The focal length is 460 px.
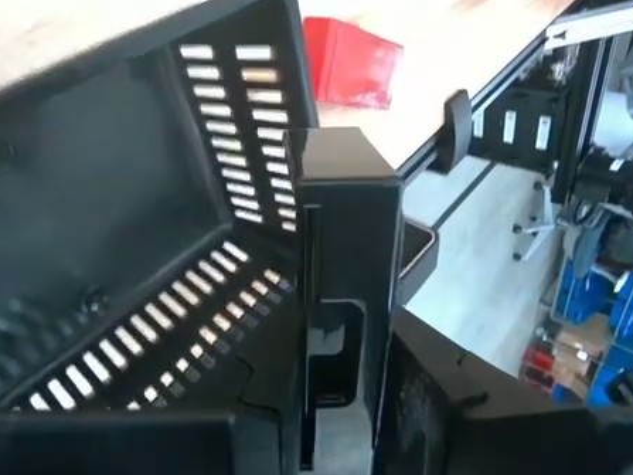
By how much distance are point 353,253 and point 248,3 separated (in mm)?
84

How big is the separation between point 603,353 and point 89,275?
14.347 feet

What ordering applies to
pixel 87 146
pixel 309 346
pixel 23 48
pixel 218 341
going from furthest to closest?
pixel 218 341, pixel 87 146, pixel 23 48, pixel 309 346

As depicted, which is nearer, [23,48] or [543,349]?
[23,48]

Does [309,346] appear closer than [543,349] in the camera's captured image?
Yes

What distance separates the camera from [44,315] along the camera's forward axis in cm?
15.9

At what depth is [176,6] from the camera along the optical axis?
0.161m

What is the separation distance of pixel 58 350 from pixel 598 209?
70.6cm

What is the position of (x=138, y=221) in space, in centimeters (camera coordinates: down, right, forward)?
(-0.6, -7.0, 17.5)

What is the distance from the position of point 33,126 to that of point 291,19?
85 mm

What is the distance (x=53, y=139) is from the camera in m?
0.143

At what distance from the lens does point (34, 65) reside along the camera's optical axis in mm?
134

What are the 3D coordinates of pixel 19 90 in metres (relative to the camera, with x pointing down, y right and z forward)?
(-0.030, -0.060, 0.089)

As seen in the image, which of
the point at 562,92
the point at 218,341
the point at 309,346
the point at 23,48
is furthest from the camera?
the point at 562,92

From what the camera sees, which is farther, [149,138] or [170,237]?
[170,237]

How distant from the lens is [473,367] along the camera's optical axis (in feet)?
0.229

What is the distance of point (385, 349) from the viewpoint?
80 mm

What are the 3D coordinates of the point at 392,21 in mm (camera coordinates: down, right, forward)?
(-121, 43, 259)

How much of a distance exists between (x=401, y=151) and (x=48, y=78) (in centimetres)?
25.0

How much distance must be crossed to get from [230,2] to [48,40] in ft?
0.202

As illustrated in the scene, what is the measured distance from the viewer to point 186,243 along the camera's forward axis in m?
0.196

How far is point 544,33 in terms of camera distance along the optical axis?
44.3cm

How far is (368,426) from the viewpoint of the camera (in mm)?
86
